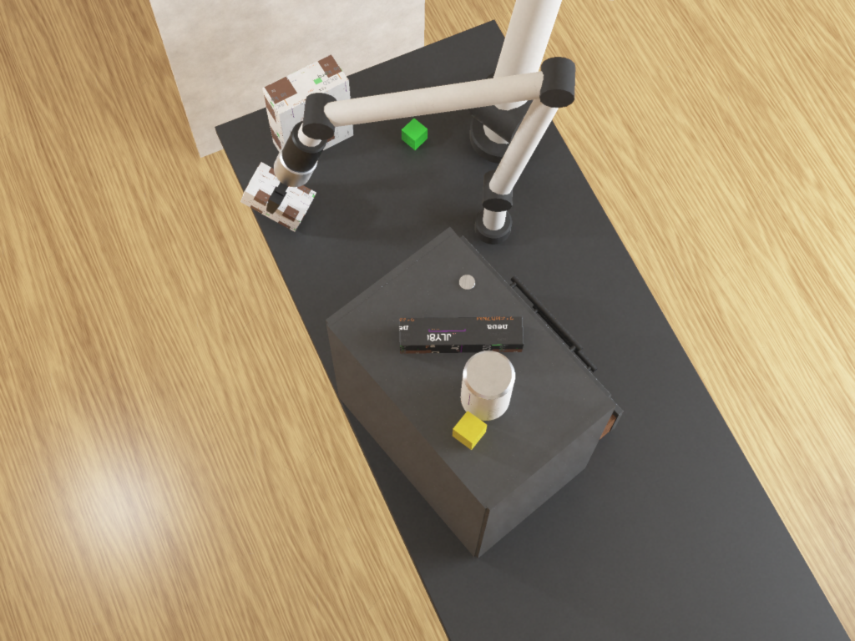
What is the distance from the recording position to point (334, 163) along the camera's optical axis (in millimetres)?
2430

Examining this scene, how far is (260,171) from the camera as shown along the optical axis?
7.489ft

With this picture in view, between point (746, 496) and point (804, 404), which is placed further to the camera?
point (804, 404)

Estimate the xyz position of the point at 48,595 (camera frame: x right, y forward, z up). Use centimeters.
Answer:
(-85.5, 279.9, -62.1)

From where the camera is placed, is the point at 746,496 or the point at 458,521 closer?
the point at 458,521

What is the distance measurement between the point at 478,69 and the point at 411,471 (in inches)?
34.34

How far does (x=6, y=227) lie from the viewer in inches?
123.65

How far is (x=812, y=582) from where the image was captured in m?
2.13

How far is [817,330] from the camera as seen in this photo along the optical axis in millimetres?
3060

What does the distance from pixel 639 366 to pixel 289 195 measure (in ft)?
2.36

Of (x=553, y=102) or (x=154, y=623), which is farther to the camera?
(x=154, y=623)

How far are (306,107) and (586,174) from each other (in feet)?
4.40

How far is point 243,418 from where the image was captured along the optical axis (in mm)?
2960

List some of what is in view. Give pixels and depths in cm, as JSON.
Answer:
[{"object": "cube", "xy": [414, 133], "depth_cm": 241.5}, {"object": "coin", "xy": [467, 282], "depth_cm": 194.3}]

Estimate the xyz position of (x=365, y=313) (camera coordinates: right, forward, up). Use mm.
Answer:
(-97, 1923, 11)

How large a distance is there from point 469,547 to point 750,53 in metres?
1.85

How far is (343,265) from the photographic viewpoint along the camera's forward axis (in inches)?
92.44

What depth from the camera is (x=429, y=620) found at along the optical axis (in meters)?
2.79
